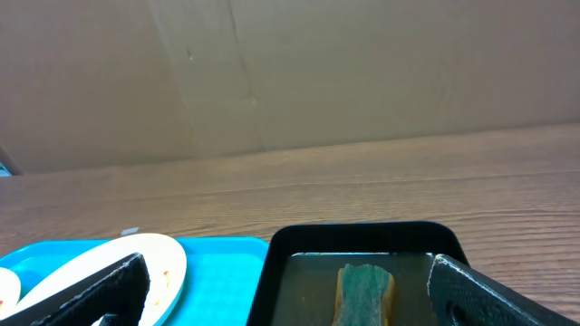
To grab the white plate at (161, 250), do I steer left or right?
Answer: left
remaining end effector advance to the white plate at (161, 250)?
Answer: roughly 21.9 cm
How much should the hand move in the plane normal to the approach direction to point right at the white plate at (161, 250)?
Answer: left 16.1 cm, then down 18.6 cm
